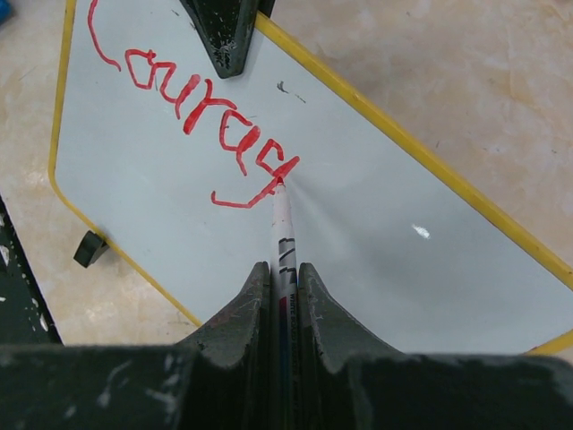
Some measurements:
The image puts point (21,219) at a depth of 0.328 m.
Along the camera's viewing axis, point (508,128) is 0.348 m out.
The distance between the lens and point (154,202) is 0.254 m.
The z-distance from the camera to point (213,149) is 0.211 m.
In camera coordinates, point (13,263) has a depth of 0.322 m.
